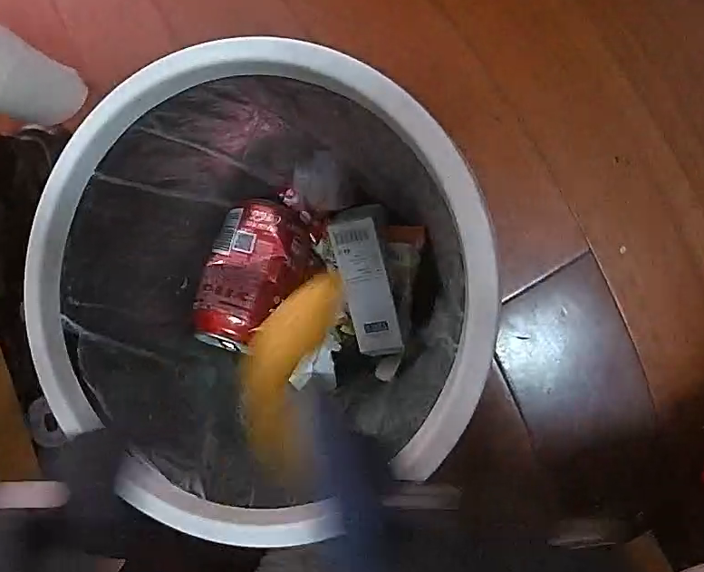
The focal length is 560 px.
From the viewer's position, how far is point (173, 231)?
0.375m

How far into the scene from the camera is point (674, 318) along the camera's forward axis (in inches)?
18.00

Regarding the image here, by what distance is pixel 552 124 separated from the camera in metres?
0.473

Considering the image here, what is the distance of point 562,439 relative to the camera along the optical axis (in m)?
0.485

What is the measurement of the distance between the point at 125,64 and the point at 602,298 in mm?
552

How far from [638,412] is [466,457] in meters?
0.170

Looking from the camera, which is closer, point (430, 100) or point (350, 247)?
point (350, 247)

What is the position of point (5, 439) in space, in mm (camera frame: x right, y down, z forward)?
(-225, 109, 314)

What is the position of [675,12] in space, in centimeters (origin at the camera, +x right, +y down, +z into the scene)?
(33.5, -24.9, 43.6)

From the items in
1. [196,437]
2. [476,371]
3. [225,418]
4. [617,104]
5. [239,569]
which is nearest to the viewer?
[476,371]

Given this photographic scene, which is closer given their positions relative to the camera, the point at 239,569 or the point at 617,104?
the point at 617,104

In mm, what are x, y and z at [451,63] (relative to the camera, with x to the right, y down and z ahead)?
(100, -201, 488)

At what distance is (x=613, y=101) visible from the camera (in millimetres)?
459

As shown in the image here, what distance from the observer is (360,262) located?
413 millimetres

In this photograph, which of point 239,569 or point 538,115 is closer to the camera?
point 538,115

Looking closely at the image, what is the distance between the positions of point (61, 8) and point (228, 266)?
0.466m

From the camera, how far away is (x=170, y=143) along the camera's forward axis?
12.08 inches

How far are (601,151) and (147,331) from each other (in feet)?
1.342

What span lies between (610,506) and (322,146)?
428 mm

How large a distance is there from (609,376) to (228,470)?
351 mm

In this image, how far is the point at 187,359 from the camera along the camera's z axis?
377mm

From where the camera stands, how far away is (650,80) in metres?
0.448

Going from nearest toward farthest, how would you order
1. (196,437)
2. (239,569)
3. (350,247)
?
(196,437) < (350,247) < (239,569)
